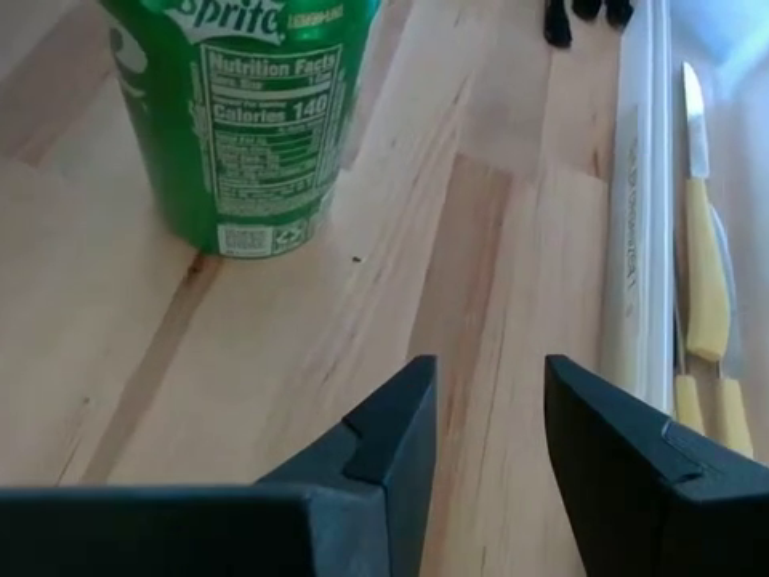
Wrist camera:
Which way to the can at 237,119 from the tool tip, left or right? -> Going by the photo, left.
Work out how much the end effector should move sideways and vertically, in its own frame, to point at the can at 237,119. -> The gripper should go 6.0 cm to the left and 5.0 cm up.
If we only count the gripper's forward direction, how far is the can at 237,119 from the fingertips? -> 3.5 cm along the approach axis.
